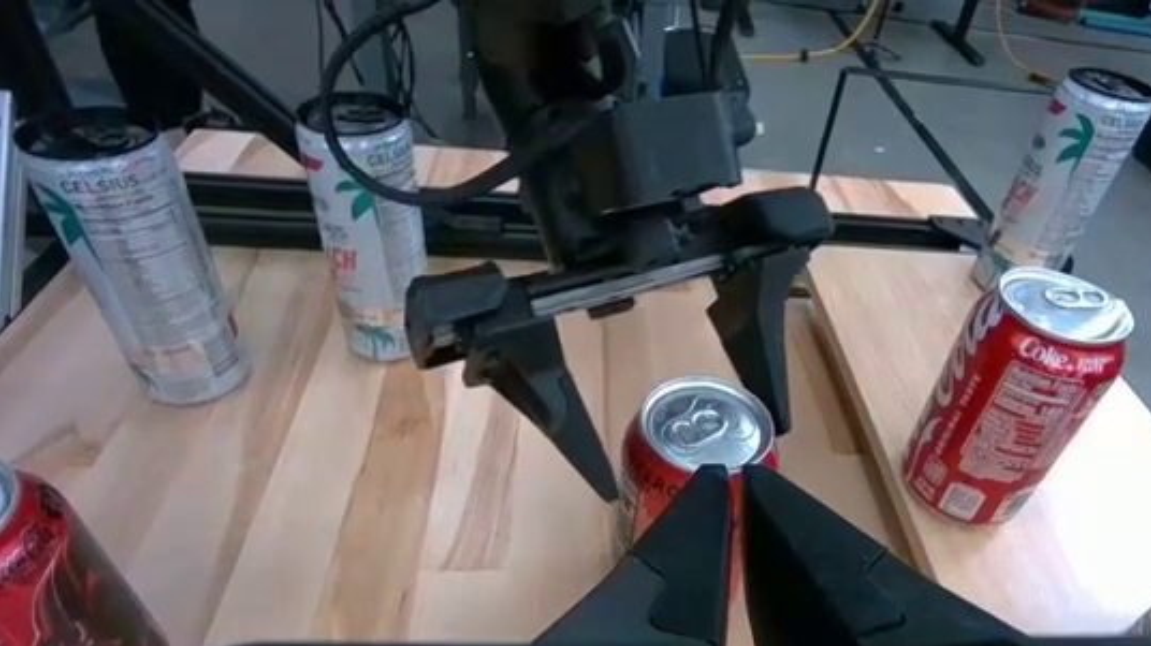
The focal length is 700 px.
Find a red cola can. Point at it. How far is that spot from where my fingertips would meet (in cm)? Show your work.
Where the fingertips would meet: pixel (749, 501), depth ≈ 10.9 cm
Red cola can: pixel (1036, 357), depth ≈ 28.5 cm
Forward = object depth − fingertip depth = 28.5 − 10.9 = 17.6 cm
Right of the fingertips ≈ 13.5 cm
Down from the fingertips ≈ -2.9 cm
Total distance = √(forward² + right² + down²) = √(17.6² + 13.5² + (-2.9)²) = 22.4 cm
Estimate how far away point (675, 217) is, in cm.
27.9
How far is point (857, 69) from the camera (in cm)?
337.8
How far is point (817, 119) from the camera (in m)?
3.031
